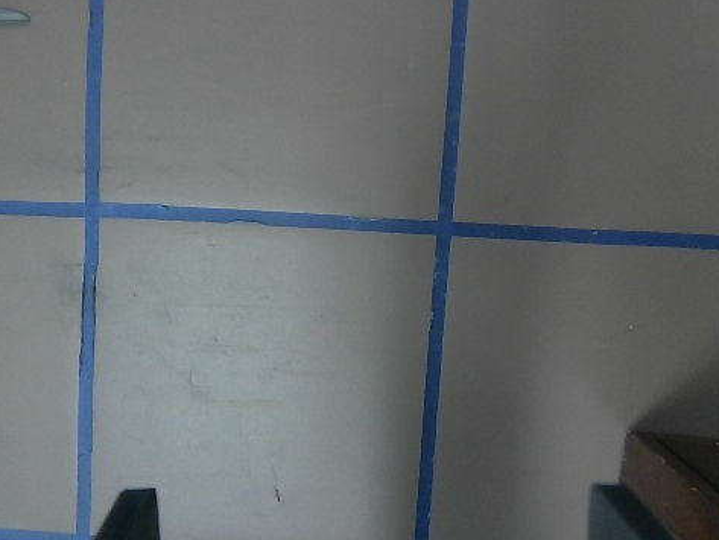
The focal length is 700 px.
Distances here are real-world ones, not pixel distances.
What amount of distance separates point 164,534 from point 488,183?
33.6cm

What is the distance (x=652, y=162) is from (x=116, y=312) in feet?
1.238

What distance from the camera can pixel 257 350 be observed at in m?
0.486

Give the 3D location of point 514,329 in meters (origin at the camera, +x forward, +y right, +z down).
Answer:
(0.489, 0.105, 0.040)

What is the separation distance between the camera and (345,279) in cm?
48.1

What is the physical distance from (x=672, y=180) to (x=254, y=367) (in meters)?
0.309

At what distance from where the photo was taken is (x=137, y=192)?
0.470m

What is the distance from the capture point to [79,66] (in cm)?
45.8

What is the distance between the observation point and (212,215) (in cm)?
47.3

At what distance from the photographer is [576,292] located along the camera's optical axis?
48.7 cm

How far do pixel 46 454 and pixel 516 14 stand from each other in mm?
442

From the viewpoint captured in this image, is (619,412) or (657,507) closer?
(657,507)

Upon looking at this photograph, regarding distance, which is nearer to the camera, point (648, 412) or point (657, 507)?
point (657, 507)

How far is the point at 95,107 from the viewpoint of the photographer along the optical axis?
0.462m

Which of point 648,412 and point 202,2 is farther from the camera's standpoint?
point 648,412

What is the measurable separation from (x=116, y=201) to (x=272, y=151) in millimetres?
113

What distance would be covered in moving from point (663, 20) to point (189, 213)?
338mm

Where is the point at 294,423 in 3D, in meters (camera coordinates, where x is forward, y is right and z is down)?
(0.493, -0.046, 0.107)

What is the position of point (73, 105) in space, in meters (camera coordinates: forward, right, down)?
(0.461, -0.193, -0.111)

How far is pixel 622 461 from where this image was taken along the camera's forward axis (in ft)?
1.653

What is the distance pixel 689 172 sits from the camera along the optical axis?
0.479 m
